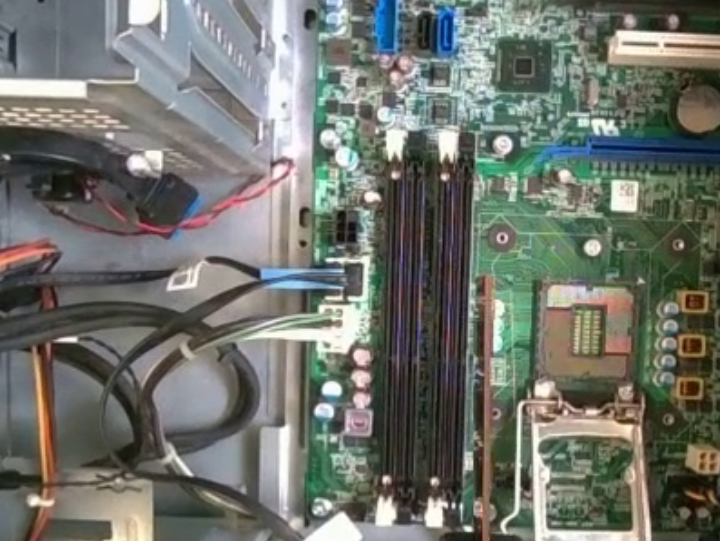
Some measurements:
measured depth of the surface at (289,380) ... 0.316 m.
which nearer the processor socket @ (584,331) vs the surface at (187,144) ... The surface at (187,144).
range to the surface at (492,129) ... 0.304 m.
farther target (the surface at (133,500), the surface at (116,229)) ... The surface at (116,229).
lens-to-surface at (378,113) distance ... 0.306 m.
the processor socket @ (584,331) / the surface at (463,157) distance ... 0.089 m.
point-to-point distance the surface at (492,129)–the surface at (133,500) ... 0.204 m.
